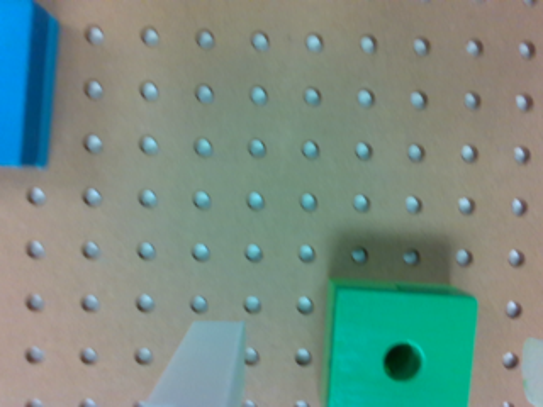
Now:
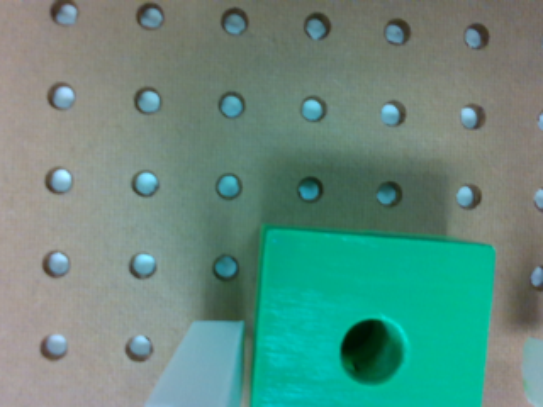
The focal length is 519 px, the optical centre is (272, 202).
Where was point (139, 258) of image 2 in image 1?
[250, 300]
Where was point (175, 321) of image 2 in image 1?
[273, 340]
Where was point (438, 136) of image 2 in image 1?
[444, 219]
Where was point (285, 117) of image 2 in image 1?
[343, 209]
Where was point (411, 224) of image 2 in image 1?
[426, 277]
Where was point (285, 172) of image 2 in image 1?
[343, 244]
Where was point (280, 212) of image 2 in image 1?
[340, 270]
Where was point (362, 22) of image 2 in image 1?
[393, 147]
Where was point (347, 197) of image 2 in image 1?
[383, 260]
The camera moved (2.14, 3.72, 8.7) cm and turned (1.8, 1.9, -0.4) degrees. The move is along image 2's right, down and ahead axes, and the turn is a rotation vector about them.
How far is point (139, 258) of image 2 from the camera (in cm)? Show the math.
In image 1: (250, 300)
Lens distortion: small
With the camera's turn undone = (250, 300) rotated by (-1.8, -1.9, 0.4) degrees = (232, 317)
Parallax in x = 232 - 139 = 93 px
Pixels from centre = 232 - 272 = -40 px
Depth = (focal length * move right - pixels from centre * move ahead) / parallax = (519 * 2.14 - (-40) * 8.7) / 93 = (1110.66 - (-348)) / 93 = 1458.66 / 93 = 15.7 cm
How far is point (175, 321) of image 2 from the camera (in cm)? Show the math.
In image 1: (273, 340)
Lens distortion: small
With the camera's turn undone = (273, 340) rotated by (-1.8, -1.9, 0.4) degrees = (255, 358)
Parallax in x = 255 - 175 = 80 px
Pixels from centre = 255 - 272 = -17 px
Depth = (focal length * move right - pixels from centre * move ahead) / parallax = (519 * 2.14 - (-17) * 8.7) / 80 = (1110.66 - (-147.9)) / 80 = 1258.56 / 80 = 15.7 cm
